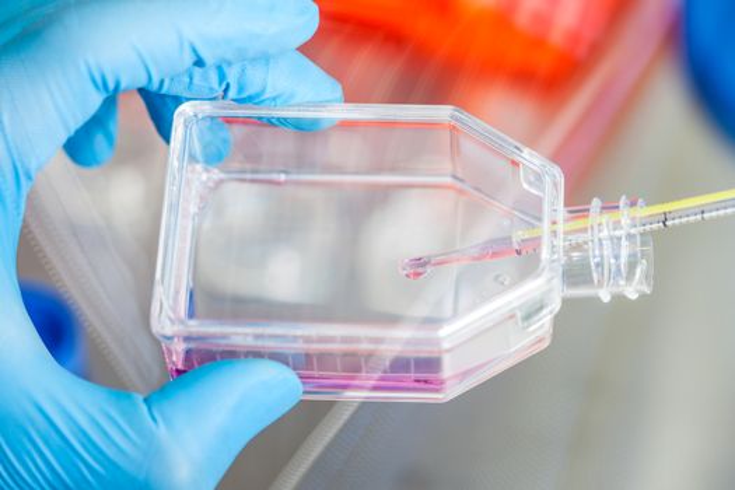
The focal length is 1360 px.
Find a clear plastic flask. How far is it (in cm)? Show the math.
Pixel: (349, 237)
Edges: (164, 233), (651, 266)
Span in pixels = √((651 - 164)² + (266 - 233)²) = 488 px
True span ≈ 9.0 cm
Depth = focal length × true span / span in pixels = 1360 × 9.0 / 488 = 25.1 cm
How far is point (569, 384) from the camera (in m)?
0.270
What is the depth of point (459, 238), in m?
0.253
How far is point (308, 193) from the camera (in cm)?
26.2
